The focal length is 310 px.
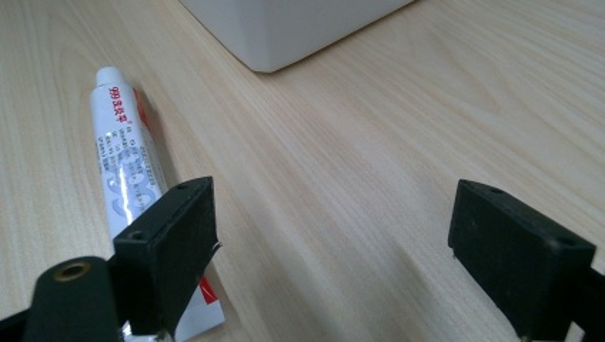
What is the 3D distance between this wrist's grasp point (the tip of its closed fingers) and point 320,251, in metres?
0.027

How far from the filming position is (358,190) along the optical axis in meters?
0.136

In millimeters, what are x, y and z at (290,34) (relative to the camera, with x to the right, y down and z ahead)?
(-6, -68, 154)

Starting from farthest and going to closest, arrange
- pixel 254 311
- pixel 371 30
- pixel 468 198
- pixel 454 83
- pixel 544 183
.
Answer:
pixel 371 30
pixel 454 83
pixel 544 183
pixel 254 311
pixel 468 198

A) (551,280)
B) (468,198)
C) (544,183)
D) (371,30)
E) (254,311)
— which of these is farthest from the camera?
(371,30)

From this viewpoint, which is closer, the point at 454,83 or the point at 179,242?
the point at 179,242

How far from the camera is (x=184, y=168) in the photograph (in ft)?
0.472

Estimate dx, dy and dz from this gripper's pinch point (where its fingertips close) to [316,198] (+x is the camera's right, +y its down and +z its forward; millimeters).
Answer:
(-3, 6, 22)

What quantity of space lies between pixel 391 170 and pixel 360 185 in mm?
17

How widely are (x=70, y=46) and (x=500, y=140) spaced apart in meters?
0.251

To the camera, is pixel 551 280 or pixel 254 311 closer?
pixel 551 280

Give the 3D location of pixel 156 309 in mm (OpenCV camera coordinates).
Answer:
(-30, 28, 62)

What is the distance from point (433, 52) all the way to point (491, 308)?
0.457 feet

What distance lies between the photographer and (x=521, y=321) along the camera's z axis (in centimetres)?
6.8

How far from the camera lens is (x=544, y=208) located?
129mm

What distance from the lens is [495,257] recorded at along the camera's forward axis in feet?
0.247

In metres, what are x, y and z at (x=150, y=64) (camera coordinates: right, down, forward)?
(-0.089, -0.062, 0.182)

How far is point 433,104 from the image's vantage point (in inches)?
6.32

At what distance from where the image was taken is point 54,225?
0.130 metres

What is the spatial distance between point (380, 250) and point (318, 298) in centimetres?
3.0

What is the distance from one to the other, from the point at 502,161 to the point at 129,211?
0.526 ft

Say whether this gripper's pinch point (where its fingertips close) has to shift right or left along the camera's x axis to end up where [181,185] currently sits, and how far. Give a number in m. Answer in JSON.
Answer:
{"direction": "left", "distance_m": 0.042}

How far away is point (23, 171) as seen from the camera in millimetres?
145

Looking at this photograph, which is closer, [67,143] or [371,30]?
[67,143]

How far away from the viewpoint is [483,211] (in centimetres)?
7.9

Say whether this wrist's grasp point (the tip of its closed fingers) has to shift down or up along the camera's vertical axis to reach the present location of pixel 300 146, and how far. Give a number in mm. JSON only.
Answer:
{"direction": "up", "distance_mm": 18}

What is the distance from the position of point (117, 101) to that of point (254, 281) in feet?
0.327
